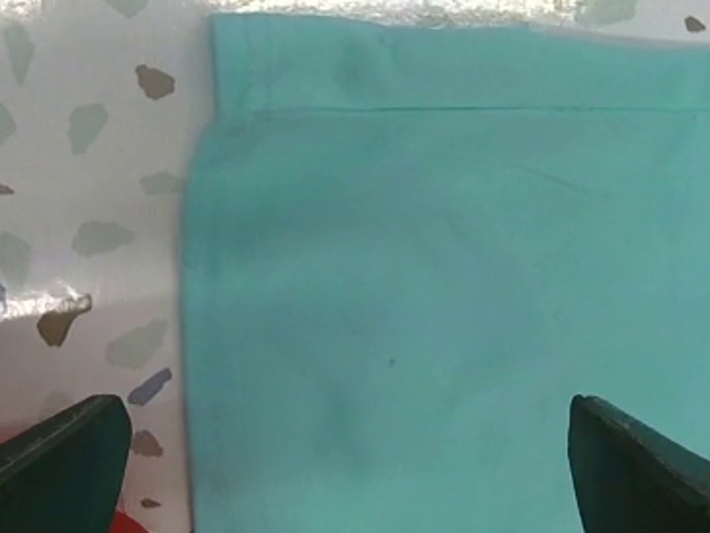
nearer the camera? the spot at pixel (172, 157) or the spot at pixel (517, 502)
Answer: spot at pixel (172, 157)
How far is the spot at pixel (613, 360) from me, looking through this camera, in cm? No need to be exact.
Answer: 27
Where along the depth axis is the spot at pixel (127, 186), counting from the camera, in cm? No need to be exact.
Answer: 22
